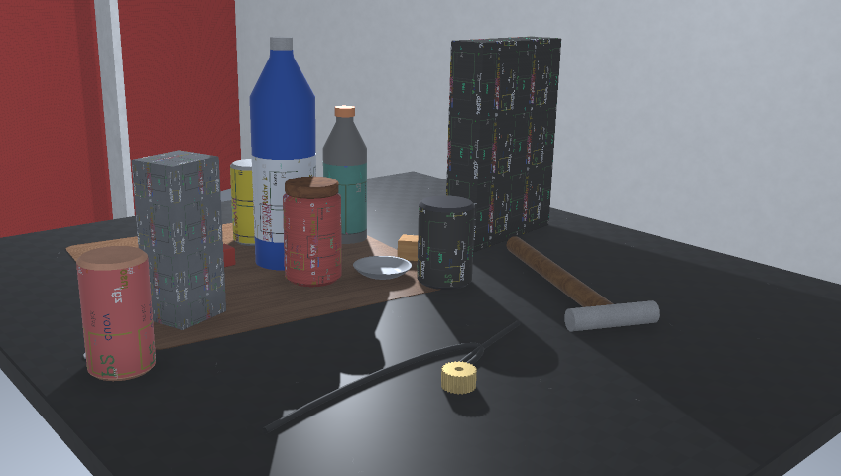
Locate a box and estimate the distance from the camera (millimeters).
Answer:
(181,235), 917 millimeters

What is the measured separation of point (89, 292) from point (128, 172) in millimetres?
3302

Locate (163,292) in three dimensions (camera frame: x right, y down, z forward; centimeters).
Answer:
(-29.2, 6.1, 94.4)

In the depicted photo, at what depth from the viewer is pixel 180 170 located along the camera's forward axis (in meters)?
0.90

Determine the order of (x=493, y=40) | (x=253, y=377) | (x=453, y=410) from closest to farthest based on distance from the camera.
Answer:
(x=453, y=410) < (x=253, y=377) < (x=493, y=40)

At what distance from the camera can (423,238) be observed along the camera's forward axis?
1.08m

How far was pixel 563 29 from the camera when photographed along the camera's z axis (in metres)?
4.28

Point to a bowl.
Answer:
[382,267]

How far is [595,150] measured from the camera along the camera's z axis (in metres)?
4.36

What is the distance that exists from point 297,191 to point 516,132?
1.271ft

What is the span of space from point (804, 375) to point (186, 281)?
0.67 meters

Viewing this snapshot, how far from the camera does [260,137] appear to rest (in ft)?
3.62

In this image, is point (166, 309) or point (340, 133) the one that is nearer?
point (166, 309)

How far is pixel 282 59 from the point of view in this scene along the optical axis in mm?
1095

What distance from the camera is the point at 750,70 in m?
3.90

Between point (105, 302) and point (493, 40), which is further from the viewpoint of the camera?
point (493, 40)

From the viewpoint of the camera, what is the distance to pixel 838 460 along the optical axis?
2448 mm

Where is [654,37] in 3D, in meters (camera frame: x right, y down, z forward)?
(1.142, -0.982, 4.076)

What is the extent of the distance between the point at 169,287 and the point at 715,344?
0.62 m
